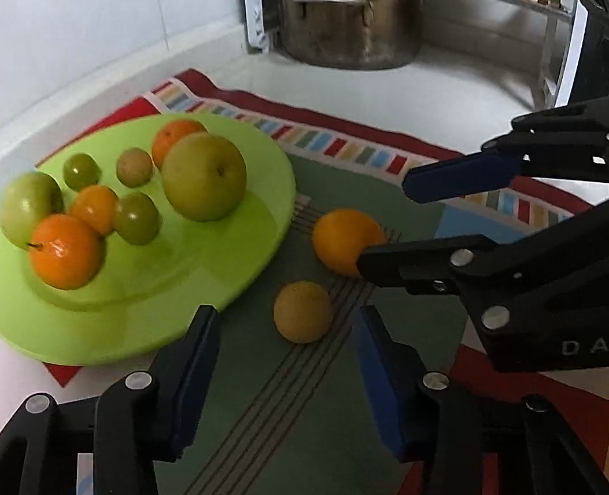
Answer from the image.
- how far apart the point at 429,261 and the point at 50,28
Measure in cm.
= 34.0
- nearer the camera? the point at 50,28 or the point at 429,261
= point at 429,261
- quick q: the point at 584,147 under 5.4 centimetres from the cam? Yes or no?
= No.
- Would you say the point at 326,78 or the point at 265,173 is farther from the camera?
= point at 326,78
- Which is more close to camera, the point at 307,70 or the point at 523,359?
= point at 523,359
